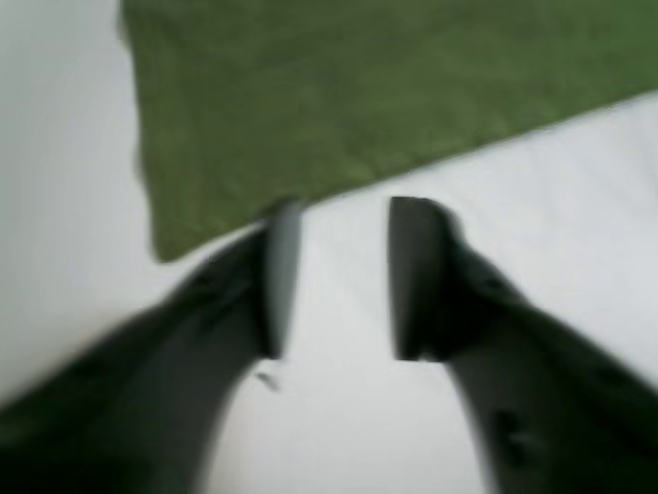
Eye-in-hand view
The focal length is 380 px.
the shirt located at column 315, row 100 camera depth (centimeters) = 24.3
the surface at column 91, row 331 behind the surface at column 505, row 218 (depth) (centimeters) = 4.6
which farther the surface at column 104, row 264 or the surface at column 603, row 165 = surface at column 104, row 264
nearer of the surface at column 380, row 287 and the surface at column 189, row 102 = surface at column 380, row 287
